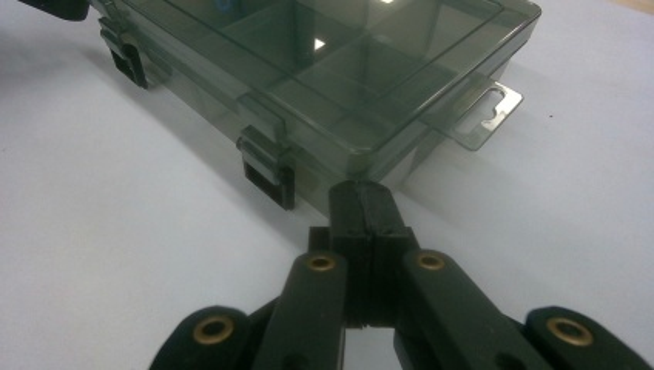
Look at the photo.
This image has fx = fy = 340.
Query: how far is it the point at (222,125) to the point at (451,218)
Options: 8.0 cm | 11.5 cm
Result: 11.5 cm
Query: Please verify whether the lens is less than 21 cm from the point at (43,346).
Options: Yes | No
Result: Yes
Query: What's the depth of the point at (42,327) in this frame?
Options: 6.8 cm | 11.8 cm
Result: 11.8 cm
